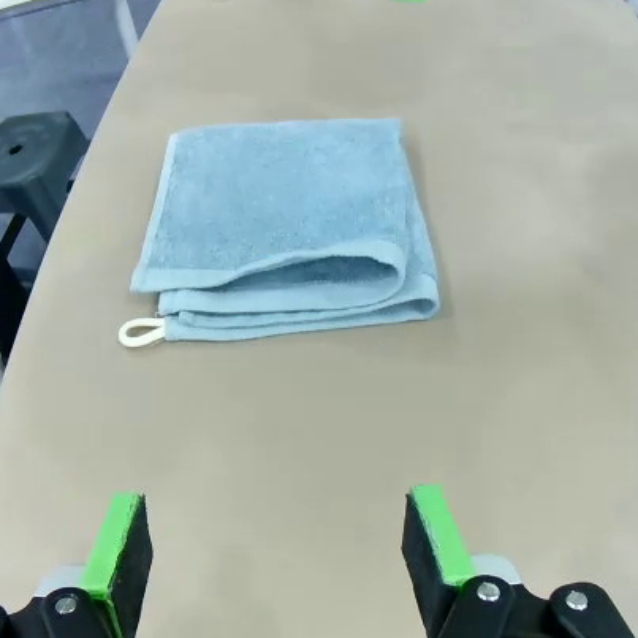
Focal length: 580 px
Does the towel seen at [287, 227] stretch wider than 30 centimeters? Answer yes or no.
no
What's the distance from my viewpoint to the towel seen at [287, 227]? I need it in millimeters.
392 millimeters
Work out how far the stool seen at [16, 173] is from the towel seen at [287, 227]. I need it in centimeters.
102.2 centimeters
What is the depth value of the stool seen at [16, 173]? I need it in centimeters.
115.9 centimeters
